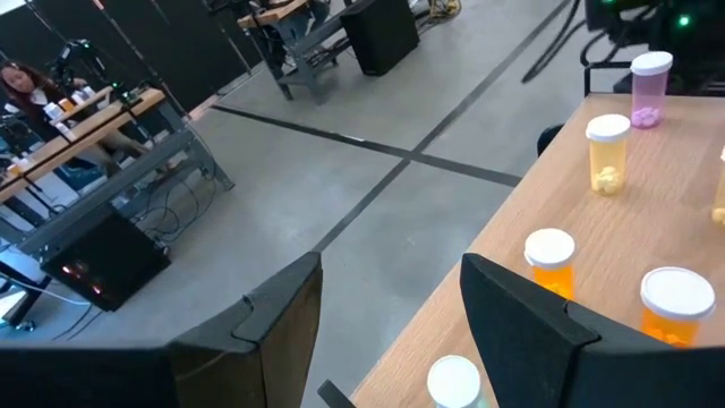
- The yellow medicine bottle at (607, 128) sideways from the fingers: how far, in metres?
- Close to 0.164 metres to the right.
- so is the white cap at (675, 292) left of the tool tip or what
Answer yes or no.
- No
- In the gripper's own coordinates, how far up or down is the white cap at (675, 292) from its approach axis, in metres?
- The TCP, moving up or down in the end effector's frame to center on the white cap at (675, 292), needs to go 0.041 metres down.
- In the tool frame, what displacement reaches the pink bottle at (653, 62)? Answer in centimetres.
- The hand-frame displacement from the fingertips to the pink bottle at (653, 62) is 22.4 centimetres to the right, 6.5 centimetres up and 22.2 centimetres forward.
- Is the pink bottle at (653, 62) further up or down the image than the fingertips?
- In the image, the pink bottle at (653, 62) appears further up.
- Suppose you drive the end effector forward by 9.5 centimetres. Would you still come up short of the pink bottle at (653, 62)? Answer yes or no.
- Yes
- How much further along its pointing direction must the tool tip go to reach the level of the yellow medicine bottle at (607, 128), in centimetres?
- Still 16.9 centimetres.
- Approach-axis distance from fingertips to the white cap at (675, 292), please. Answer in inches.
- 2.0 inches in the pointing direction.
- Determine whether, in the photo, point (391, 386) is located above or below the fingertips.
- In the photo, point (391, 386) is below the fingertips.
